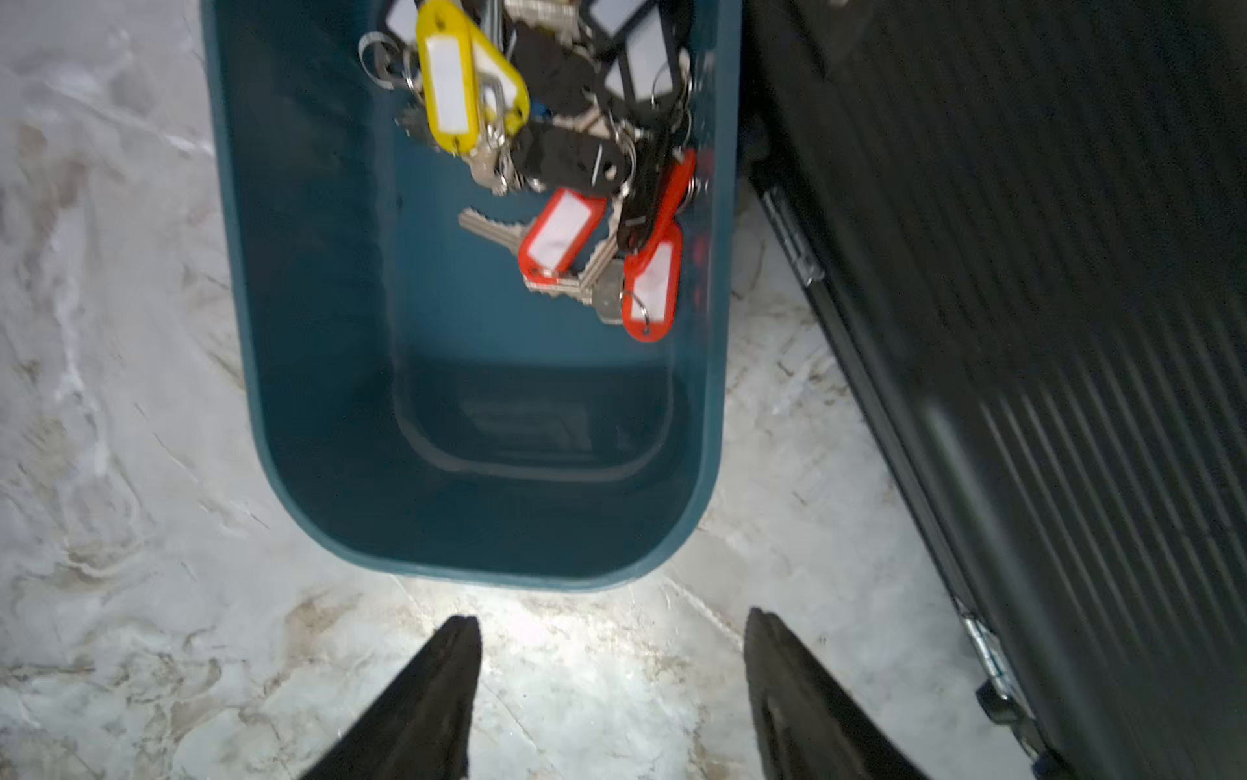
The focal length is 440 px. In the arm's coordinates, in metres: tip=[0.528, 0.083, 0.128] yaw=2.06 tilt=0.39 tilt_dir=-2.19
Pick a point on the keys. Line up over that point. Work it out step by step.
Keys: at (574, 168)
Spot straight below the gripper: (645, 535)
Gap right in the image ≈ -0.037 m
Gap up in the image ≈ 0.125 m
Image right, in the arm's axes = (cos(yaw), sin(yaw)) = (cos(2.06), sin(2.06)) = (-0.470, 0.883)
Image up, in the arm's axes = (-sin(yaw), cos(yaw)) = (-0.883, -0.470)
Move = gap right × image right + gap up × image up = -0.037 × (-0.470, 0.883) + 0.125 × (-0.883, -0.470) = (-0.093, -0.091) m
Target = tip + move = (0.528, 0.083) + (-0.093, -0.091) = (0.435, -0.008) m
Length of the move = √((-0.093)² + (-0.091)²) = 0.130 m
Lined up already (within 0.02 m)? 0.130 ≥ 0.02, so no
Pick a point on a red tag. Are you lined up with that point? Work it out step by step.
Red tag: at (560, 232)
Spot straight below the gripper: (645, 535)
Gap right in the image ≈ -0.044 m
Gap up in the image ≈ 0.102 m
Image right, in the arm's axes = (cos(yaw), sin(yaw)) = (cos(2.06), sin(2.06)) = (-0.470, 0.883)
Image up, in the arm's axes = (-sin(yaw), cos(yaw)) = (-0.883, -0.470)
Move = gap right × image right + gap up × image up = -0.044 × (-0.470, 0.883) + 0.102 × (-0.883, -0.470) = (-0.069, -0.087) m
Target = tip + move = (0.528, 0.083) + (-0.069, -0.087) = (0.459, -0.004) m
Length of the move = √((-0.069)² + (-0.087)²) = 0.111 m
Lined up (within 0.02 m)? 0.111 ≥ 0.02, so no
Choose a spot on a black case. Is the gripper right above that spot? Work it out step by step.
Black case: at (1011, 269)
Spot straight below the gripper: (645, 535)
Gap right in the image ≈ 0.096 m
Gap up in the image ≈ 0.077 m
Image right, in the arm's axes = (cos(yaw), sin(yaw)) = (cos(2.06), sin(2.06)) = (-0.470, 0.883)
Image up, in the arm's axes = (-sin(yaw), cos(yaw)) = (-0.883, -0.470)
Move = gap right × image right + gap up × image up = 0.096 × (-0.470, 0.883) + 0.077 × (-0.883, -0.470) = (-0.113, 0.049) m
Target = tip + move = (0.528, 0.083) + (-0.113, 0.049) = (0.415, 0.132) m
Length of the move = √((-0.113)² + 0.049²) = 0.123 m
Lined up (within 0.02 m)? 0.123 ≥ 0.02, so no
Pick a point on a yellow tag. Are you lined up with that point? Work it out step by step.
Yellow tag: at (449, 76)
Spot straight below the gripper: (645, 535)
Gap right in the image ≈ -0.085 m
Gap up in the image ≈ 0.156 m
Image right, in the arm's axes = (cos(yaw), sin(yaw)) = (cos(2.06), sin(2.06)) = (-0.470, 0.883)
Image up, in the arm's axes = (-sin(yaw), cos(yaw)) = (-0.883, -0.470)
Move = gap right × image right + gap up × image up = -0.085 × (-0.470, 0.883) + 0.156 × (-0.883, -0.470) = (-0.098, -0.148) m
Target = tip + move = (0.528, 0.083) + (-0.098, -0.148) = (0.430, -0.065) m
Length of the move = √((-0.098)² + (-0.148)²) = 0.178 m
Lined up (within 0.02 m)? 0.178 ≥ 0.02, so no
